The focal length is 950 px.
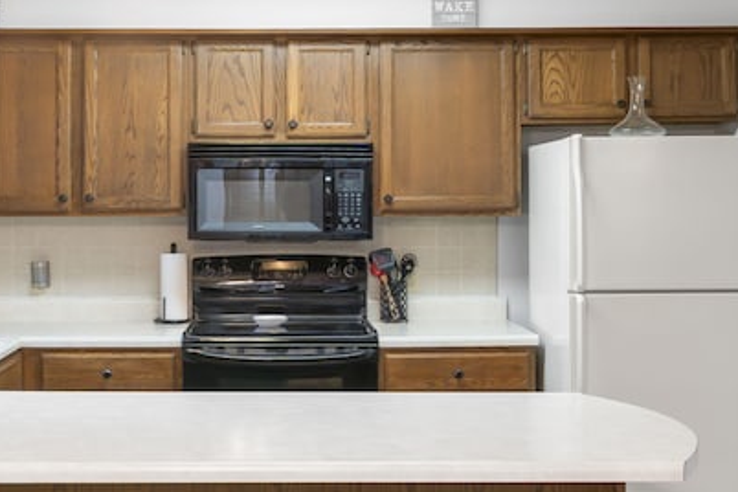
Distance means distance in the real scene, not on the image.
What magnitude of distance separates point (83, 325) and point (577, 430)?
96.8 inches

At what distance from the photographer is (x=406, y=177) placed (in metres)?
3.85

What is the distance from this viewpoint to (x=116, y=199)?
12.3 feet

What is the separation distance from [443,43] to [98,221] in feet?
5.45

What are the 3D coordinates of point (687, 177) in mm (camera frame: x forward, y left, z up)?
(3357, -1092, 240)

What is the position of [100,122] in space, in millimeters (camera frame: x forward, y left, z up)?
(3709, 1079, 496)

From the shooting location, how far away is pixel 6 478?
5.58 ft

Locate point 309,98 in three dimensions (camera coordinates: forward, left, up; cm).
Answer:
(379, 24, 60)

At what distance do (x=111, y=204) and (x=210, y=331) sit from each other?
65 cm

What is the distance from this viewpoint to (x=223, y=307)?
401 centimetres

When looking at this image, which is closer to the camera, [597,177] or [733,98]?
[597,177]

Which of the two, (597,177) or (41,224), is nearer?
(597,177)

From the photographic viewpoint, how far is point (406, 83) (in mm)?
3834

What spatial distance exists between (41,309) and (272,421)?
227 cm

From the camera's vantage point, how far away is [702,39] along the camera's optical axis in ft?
12.9

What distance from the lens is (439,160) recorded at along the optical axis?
3856 millimetres

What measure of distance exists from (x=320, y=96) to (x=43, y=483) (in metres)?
2.27

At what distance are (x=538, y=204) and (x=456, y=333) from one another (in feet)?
1.98

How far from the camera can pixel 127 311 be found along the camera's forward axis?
4062 mm

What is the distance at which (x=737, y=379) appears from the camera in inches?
134

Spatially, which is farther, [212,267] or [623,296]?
[212,267]
